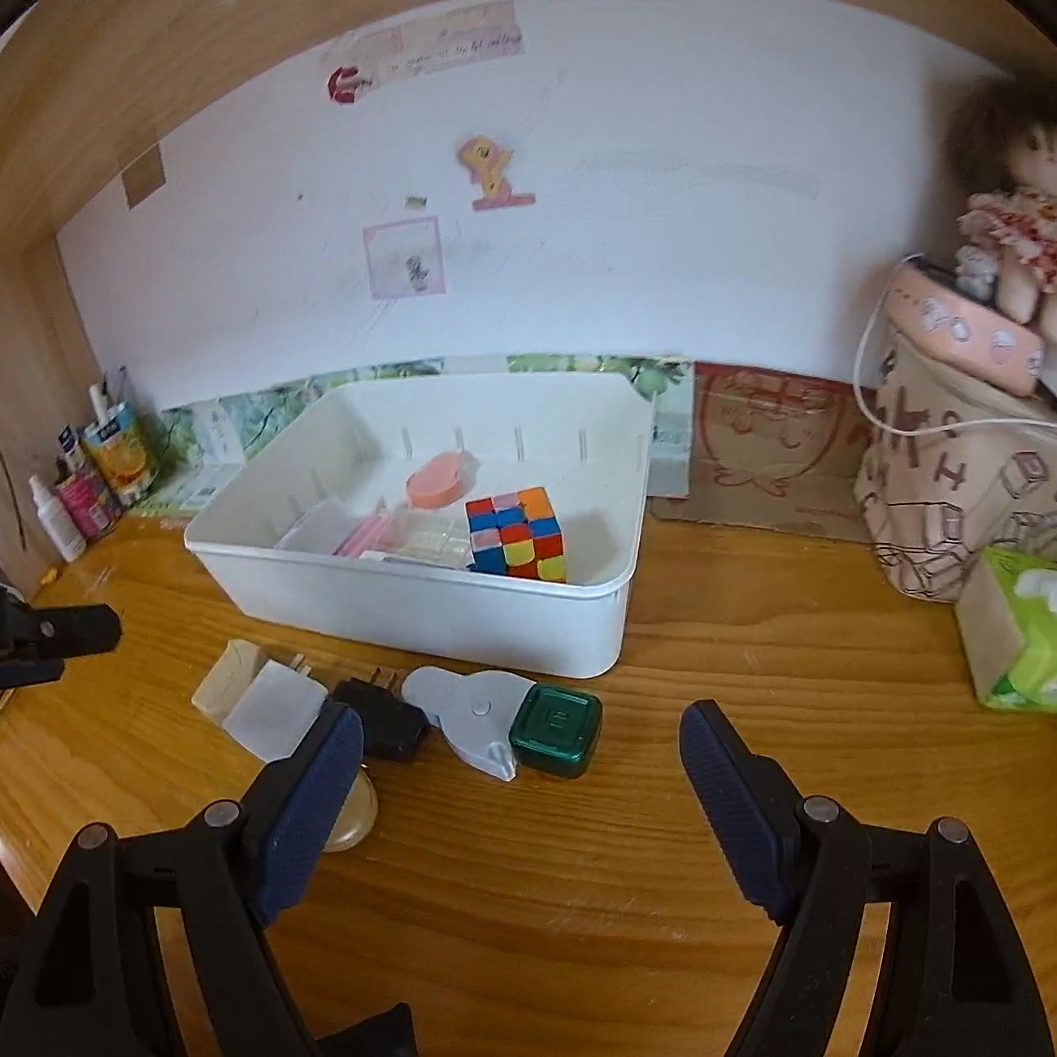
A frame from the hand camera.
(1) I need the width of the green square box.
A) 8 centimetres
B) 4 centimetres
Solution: B
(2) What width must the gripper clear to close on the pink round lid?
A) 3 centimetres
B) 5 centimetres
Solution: B
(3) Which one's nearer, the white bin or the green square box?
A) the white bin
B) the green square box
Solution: B
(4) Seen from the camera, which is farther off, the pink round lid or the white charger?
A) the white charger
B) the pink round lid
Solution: B
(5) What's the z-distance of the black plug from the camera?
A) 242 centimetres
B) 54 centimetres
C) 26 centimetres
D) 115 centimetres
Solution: C
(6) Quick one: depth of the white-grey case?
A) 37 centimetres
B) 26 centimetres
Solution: B
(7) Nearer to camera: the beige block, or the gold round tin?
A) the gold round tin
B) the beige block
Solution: A
